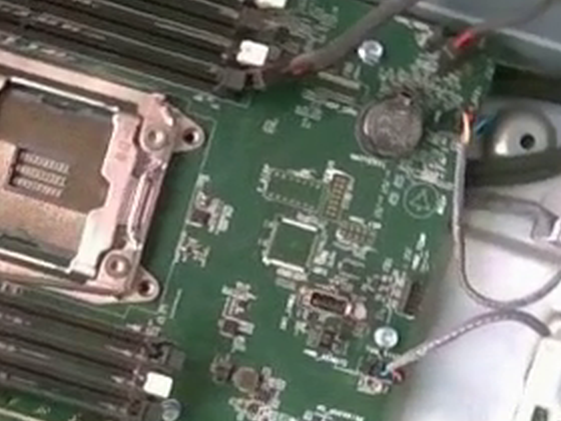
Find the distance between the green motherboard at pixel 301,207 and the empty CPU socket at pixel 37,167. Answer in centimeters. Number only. 9.6
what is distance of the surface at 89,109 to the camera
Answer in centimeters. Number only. 27.7
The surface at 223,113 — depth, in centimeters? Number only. 28.8
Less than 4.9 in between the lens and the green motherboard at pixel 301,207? no
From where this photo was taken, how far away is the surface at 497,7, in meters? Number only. 0.284
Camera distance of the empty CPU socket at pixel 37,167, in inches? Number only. 10.8
